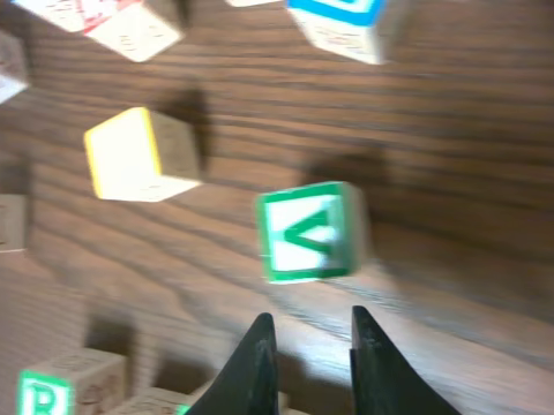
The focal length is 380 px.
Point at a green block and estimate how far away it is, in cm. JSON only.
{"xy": [312, 226], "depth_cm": 11.8}
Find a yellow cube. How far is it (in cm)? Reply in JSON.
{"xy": [140, 144], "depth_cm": 14.3}
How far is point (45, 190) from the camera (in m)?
0.201
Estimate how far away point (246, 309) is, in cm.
15.8
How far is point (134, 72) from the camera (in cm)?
18.4
